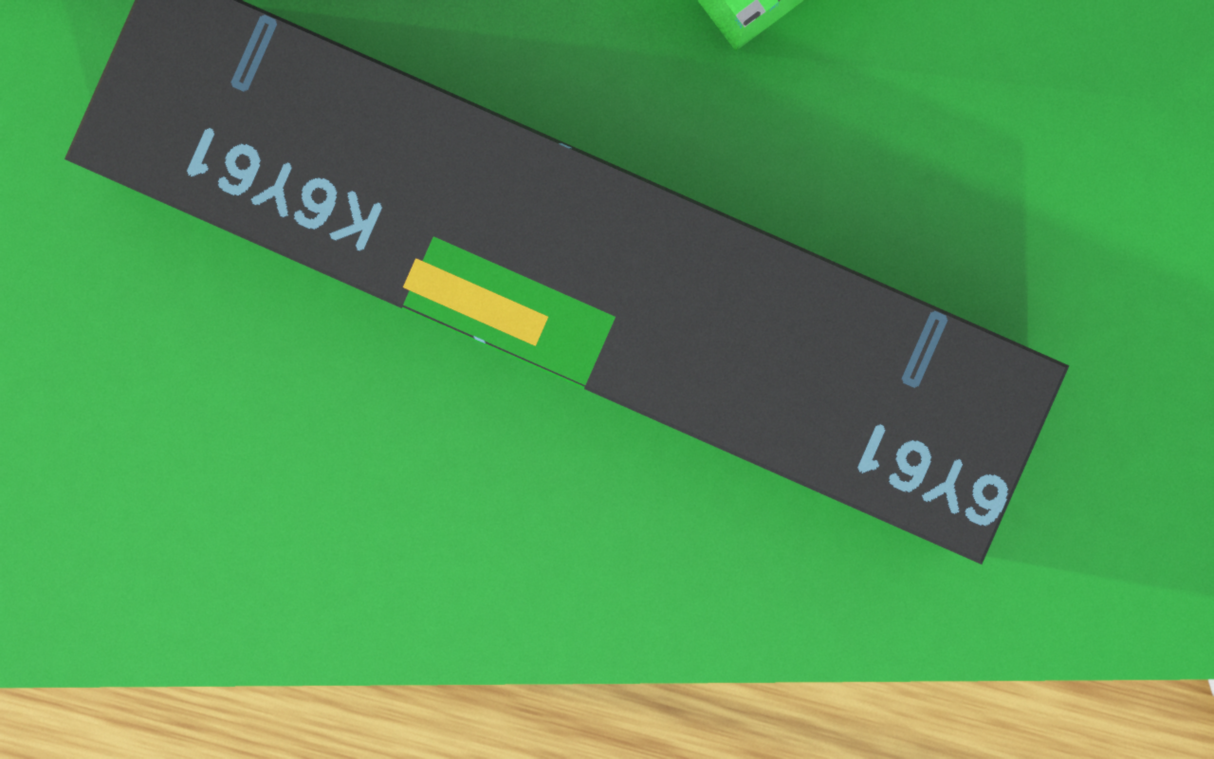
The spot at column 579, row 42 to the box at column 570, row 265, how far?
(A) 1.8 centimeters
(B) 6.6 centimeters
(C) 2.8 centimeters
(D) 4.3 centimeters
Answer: B
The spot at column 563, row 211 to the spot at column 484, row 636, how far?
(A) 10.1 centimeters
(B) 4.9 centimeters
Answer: A
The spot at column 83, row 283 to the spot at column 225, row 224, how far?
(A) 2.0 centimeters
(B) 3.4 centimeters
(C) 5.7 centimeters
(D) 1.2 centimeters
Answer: C
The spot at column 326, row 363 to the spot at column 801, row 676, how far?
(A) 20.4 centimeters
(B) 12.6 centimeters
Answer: B
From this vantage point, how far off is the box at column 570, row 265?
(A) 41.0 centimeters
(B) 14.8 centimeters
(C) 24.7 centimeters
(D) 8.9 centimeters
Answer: A
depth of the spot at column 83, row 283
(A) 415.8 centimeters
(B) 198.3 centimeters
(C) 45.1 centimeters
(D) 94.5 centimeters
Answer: C
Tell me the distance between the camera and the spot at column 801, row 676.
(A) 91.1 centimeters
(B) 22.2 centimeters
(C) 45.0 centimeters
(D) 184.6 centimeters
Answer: C
